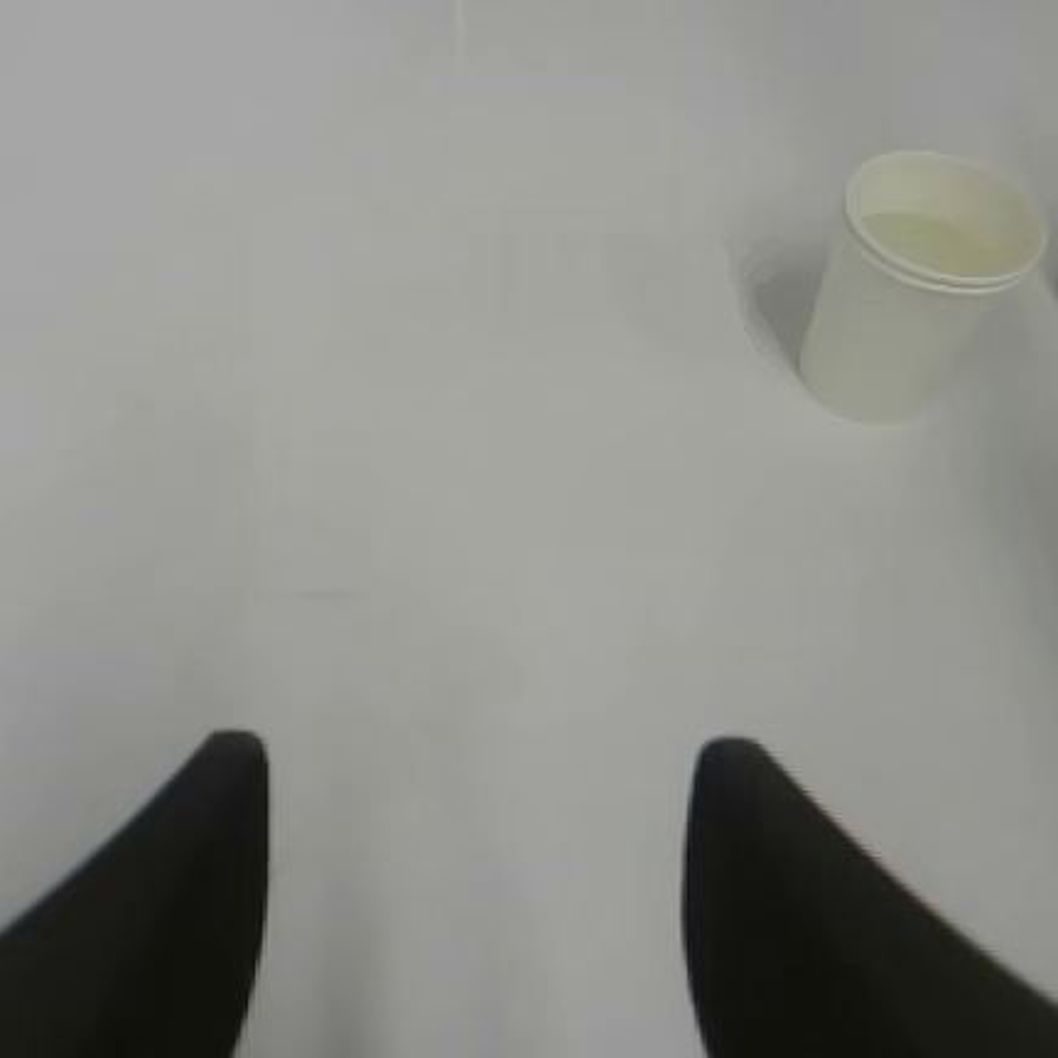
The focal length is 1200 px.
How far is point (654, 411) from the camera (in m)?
0.467
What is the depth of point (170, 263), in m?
0.494
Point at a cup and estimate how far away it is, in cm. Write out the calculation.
Location: (941, 236)
Endpoints: (839, 232), (970, 335)
Size in pixels = sqrt((970 - 839)**2 + (335 - 232)**2) = 167 px
Real size ~ 6.0 cm
Distance = focal length * real size / size in pixels = 1200 * 6.0 / 167 = 43.1 cm
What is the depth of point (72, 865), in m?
0.337
